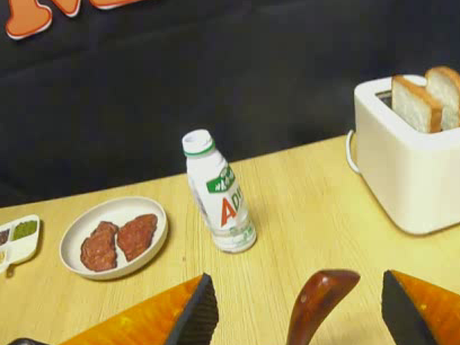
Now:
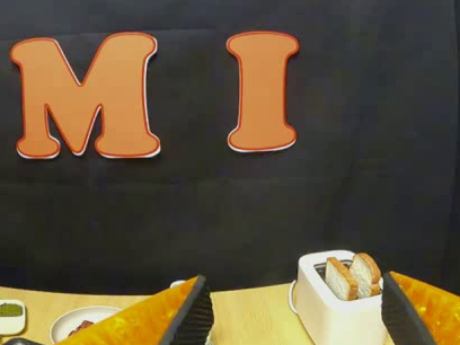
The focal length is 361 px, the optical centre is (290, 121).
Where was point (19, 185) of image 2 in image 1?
[18, 74]
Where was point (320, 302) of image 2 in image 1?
[392, 141]
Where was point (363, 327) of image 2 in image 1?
[452, 180]
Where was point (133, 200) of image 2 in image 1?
[145, 57]
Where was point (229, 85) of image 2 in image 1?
out of view
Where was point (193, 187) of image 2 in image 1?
[213, 29]
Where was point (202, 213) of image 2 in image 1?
[229, 60]
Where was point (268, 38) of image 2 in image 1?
out of view
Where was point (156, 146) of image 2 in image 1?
out of view
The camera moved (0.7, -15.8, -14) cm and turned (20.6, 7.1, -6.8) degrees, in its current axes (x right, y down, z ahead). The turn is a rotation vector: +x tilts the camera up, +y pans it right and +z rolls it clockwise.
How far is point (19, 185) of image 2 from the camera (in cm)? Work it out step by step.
Match in image 1: (18, 74)
Lens distortion: too large to triangulate
Estimated depth ~ 70.5 cm
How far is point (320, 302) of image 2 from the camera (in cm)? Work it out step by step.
Match in image 1: (392, 141)
Lens distortion: too large to triangulate
Estimated depth ~ 51.6 cm
